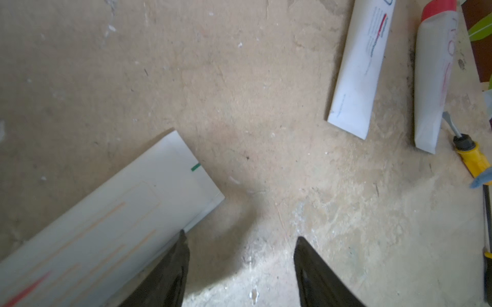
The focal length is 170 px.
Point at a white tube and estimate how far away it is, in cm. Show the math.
Pixel: (106, 226)
Endpoints: (77, 204), (133, 277)
Size in pixels = √((133 − 77)² + (277 − 204)²) = 92 px
Real size ≈ 4.6 cm
Distance from the camera = focal length × real size ÷ size in pixels = 170 × 4.6 ÷ 92 = 8.5 cm
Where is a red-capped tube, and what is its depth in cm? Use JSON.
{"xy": [434, 79], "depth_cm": 18.6}
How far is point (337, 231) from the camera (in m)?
0.144
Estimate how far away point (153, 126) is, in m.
0.102
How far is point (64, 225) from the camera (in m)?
0.084
